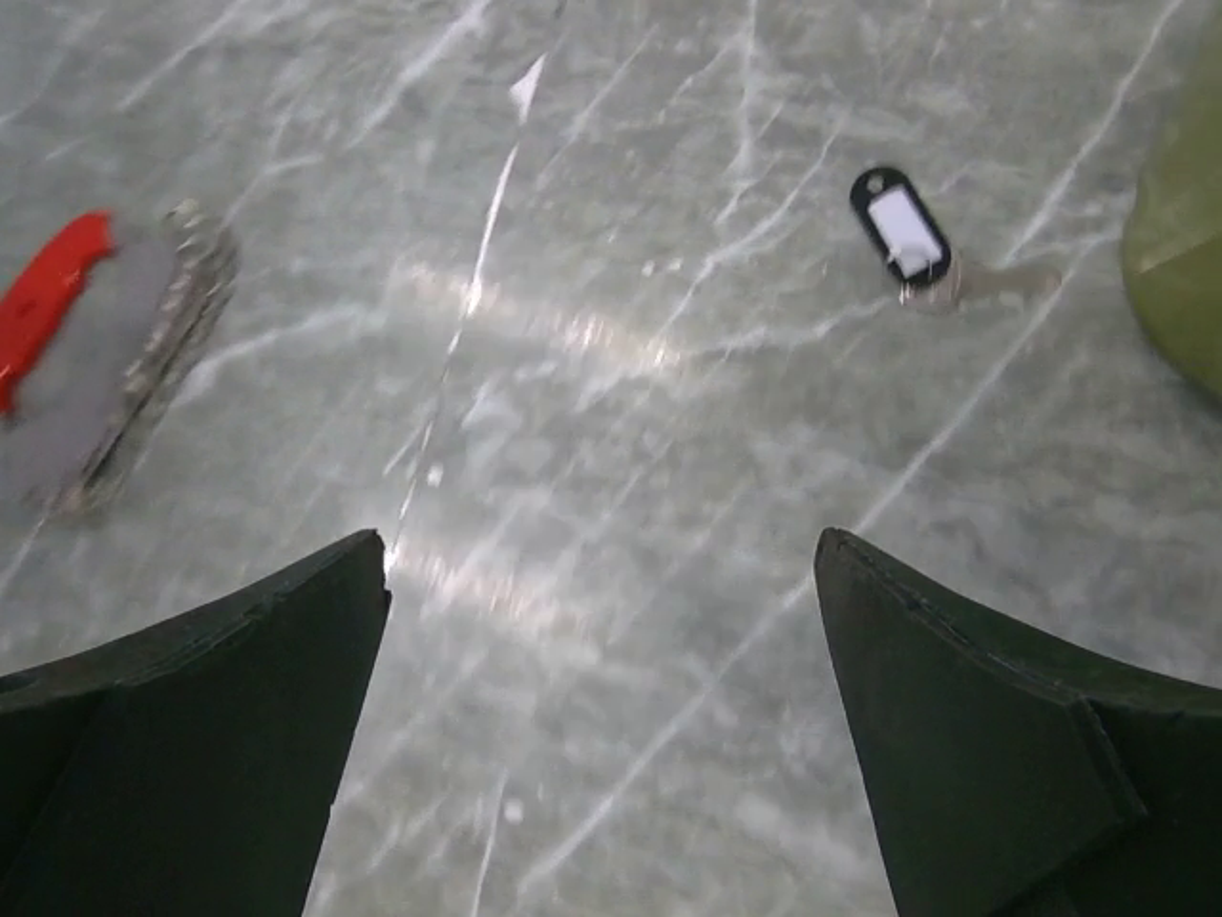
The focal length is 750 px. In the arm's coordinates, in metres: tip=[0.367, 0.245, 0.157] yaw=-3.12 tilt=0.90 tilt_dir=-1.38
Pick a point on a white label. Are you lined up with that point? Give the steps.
White label: at (905, 234)
Spot straight below the gripper: (698, 506)
Gap right in the picture ≈ 0.076 m
Gap up in the picture ≈ 0.099 m
Picture right, in the arm's axes = (cos(yaw), sin(yaw)) = (cos(-3.12), sin(-3.12)) = (-1.000, -0.022)
Picture up, in the arm's axes = (-sin(yaw), cos(yaw)) = (0.022, -1.000)
Move = gap right × picture right + gap up × picture up = 0.076 × (-1.000, -0.022) + 0.099 × (0.022, -1.000) = (-0.074, -0.101) m
Target = tip + move = (0.367, 0.245) + (-0.074, -0.101) = (0.293, 0.144) m
Length of the move = √((-0.074)² + (-0.101)²) = 0.125 m
Lined up (within 0.02 m)? 0.125 ≥ 0.02, so no
